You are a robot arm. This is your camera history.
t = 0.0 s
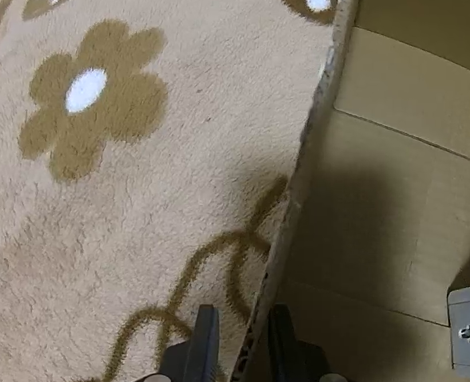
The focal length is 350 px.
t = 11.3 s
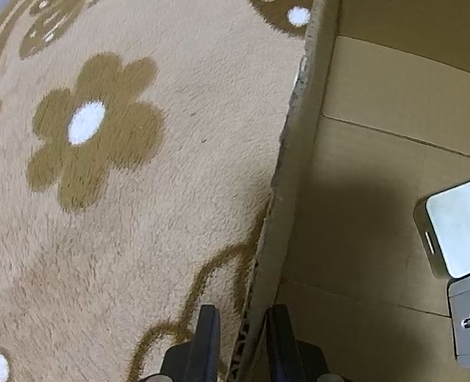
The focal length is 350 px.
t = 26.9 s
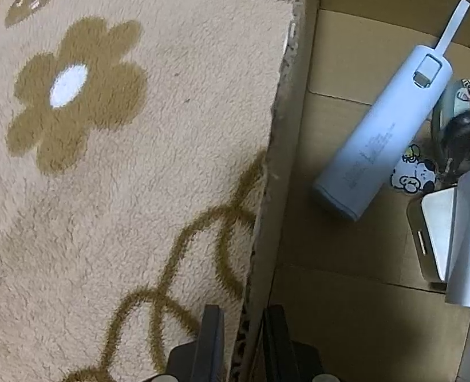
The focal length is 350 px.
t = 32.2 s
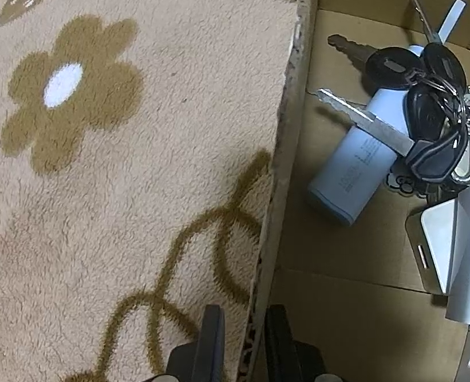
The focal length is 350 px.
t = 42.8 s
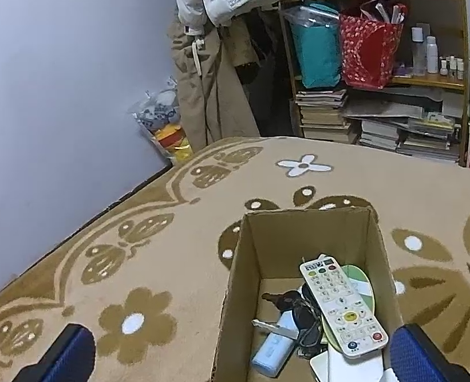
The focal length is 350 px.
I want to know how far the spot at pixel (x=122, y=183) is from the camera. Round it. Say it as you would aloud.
one hundred forty-nine centimetres
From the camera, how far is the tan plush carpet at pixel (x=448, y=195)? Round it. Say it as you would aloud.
fifty-one centimetres
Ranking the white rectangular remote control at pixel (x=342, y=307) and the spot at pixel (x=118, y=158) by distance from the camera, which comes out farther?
the spot at pixel (x=118, y=158)
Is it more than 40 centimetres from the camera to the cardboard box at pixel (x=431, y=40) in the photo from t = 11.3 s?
nope
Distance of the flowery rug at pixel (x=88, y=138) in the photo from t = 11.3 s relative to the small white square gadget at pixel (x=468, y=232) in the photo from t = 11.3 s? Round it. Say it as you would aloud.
twenty-four centimetres
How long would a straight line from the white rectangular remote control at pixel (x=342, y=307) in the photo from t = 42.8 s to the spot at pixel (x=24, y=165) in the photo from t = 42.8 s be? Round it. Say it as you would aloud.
one hundred twenty-five centimetres
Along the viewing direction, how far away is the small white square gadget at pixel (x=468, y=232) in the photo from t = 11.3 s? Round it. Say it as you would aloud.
fifteen centimetres
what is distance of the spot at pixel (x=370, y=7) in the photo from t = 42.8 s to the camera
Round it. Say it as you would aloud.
ninety-eight centimetres
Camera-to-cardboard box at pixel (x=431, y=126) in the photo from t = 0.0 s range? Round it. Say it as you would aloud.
nineteen centimetres
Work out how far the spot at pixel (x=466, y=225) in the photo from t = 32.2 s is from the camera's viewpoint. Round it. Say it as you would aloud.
thirteen centimetres
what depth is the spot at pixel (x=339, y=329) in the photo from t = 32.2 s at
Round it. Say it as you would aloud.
sixteen centimetres
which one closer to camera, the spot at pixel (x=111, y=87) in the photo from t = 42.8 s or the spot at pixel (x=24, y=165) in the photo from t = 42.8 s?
the spot at pixel (x=24, y=165) in the photo from t = 42.8 s
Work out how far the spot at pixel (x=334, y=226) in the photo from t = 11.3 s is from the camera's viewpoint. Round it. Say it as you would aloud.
eighteen centimetres
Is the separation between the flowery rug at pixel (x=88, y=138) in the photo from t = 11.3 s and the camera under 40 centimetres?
yep
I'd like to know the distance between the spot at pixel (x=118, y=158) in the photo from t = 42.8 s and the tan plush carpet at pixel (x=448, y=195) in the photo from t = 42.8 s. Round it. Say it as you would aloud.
one hundred twenty-eight centimetres
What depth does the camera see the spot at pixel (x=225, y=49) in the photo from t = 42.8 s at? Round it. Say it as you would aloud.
one hundred thirty-two centimetres
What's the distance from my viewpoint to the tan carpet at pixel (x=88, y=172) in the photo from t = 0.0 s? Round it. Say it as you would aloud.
twenty centimetres
